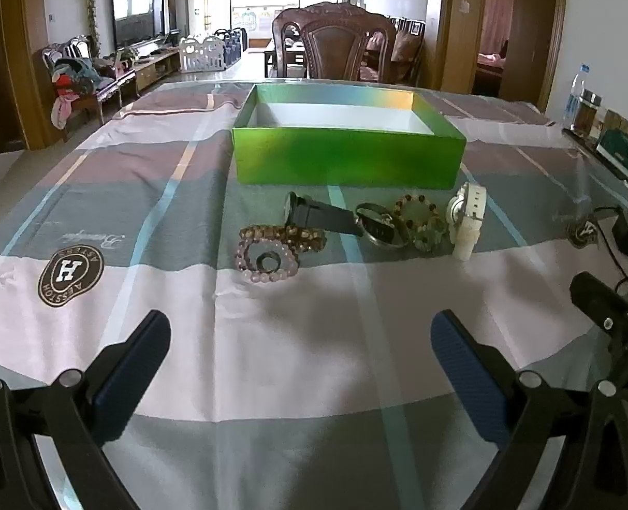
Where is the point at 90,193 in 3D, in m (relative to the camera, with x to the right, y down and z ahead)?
(-0.293, -0.073, 0.338)

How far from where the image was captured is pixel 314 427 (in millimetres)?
176

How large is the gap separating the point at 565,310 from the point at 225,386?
0.311 m

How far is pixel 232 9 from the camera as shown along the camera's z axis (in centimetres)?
428.9

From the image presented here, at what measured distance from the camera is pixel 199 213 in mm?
316

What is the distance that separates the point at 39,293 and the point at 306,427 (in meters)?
0.266

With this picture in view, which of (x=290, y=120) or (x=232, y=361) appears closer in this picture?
(x=232, y=361)

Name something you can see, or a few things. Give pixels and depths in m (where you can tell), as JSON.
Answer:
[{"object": "checked cloth", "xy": [299, 359], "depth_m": 0.211}, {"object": "white watch", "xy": [468, 219], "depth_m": 0.268}, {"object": "wooden chair", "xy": [334, 48], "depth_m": 0.956}, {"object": "open green box", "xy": [348, 152], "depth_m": 0.338}, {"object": "black watch", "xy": [317, 215], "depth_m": 0.293}, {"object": "pink bead bracelet", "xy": [266, 258]}]

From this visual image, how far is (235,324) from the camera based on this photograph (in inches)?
8.92

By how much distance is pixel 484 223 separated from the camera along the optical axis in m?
0.334

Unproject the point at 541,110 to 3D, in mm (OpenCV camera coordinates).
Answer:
(1013, -594, 1019)

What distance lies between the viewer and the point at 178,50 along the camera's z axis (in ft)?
12.602

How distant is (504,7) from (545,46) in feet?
8.608

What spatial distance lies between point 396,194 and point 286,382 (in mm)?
255

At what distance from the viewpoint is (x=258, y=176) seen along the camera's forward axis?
0.355 metres

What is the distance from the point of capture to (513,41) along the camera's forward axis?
2.261 m

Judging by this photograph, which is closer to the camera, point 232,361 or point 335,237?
point 232,361
